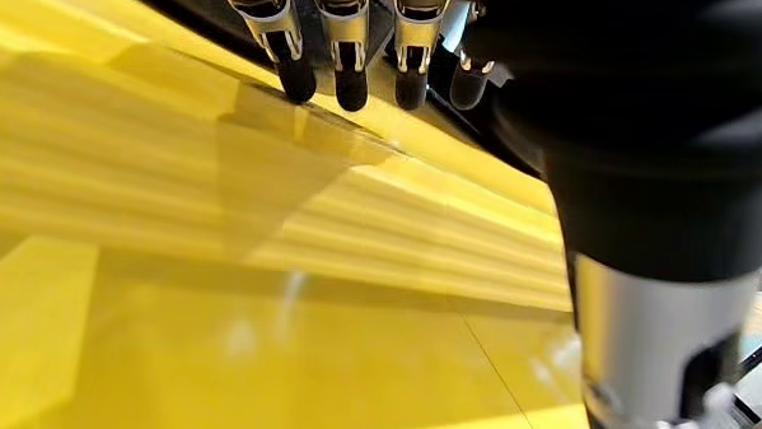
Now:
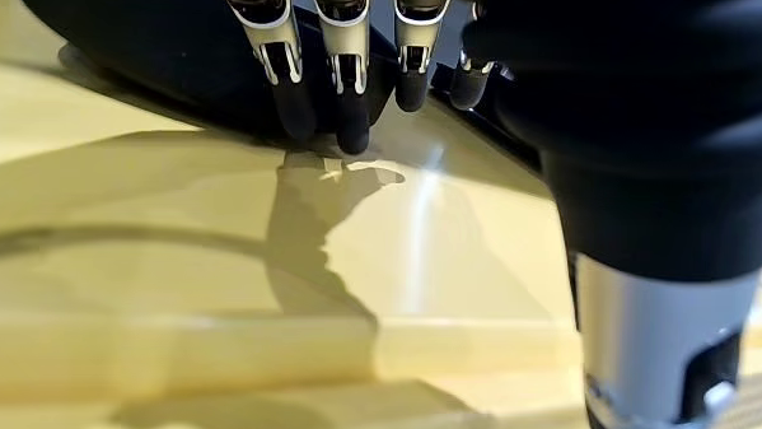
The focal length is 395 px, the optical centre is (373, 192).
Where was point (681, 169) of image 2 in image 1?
on the gripper
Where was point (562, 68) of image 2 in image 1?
on the gripper
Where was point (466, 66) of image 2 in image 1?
on the gripper
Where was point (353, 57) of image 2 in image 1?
on the gripper
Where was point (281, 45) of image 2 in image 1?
on the gripper
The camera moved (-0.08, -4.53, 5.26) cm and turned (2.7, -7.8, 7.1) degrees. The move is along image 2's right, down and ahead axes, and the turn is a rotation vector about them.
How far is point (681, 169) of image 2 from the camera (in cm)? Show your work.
In image 1: it moves with the camera, so can't triangulate
Estimated depth ~ 5.0 cm
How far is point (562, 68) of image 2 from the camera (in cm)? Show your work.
In image 1: it moves with the camera, so can't triangulate
Estimated depth ~ 5.3 cm
